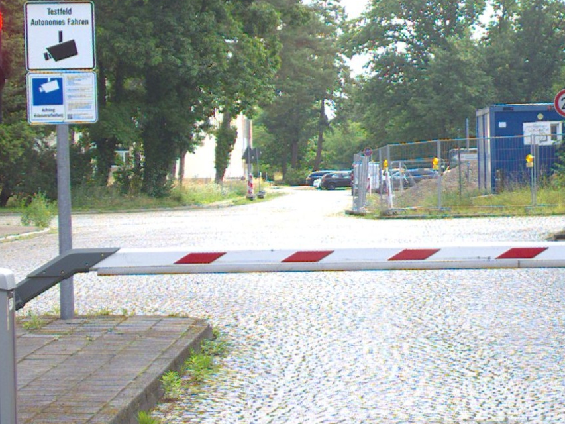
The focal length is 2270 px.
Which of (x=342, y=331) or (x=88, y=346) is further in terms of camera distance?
(x=342, y=331)

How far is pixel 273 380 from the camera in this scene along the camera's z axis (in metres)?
15.7

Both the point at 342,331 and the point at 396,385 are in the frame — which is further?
the point at 342,331

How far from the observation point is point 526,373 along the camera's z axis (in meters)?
16.5

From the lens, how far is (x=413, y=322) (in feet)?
70.2

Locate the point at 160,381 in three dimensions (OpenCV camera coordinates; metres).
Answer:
(-0.76, 1.05, 14.16)

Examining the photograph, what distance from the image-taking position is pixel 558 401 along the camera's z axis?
14225mm

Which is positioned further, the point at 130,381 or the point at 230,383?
the point at 230,383

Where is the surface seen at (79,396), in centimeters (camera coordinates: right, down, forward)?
(-118, 106, 1326)

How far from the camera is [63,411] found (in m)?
12.5

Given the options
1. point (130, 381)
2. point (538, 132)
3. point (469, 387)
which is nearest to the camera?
point (130, 381)

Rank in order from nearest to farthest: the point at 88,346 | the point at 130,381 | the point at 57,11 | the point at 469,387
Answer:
1. the point at 130,381
2. the point at 469,387
3. the point at 88,346
4. the point at 57,11

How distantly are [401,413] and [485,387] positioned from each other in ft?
5.95

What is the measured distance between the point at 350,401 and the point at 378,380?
149 centimetres

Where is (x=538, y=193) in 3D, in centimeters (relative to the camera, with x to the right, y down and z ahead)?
(690, -50, 6114)

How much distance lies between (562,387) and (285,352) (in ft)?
10.7

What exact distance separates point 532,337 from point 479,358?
2359mm

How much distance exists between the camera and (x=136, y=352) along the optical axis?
16129 millimetres

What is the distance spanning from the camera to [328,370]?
16.6 metres

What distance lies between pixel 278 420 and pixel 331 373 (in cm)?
299

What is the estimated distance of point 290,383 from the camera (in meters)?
15.6

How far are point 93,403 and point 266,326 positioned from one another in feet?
25.8

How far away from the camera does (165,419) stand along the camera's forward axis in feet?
41.7
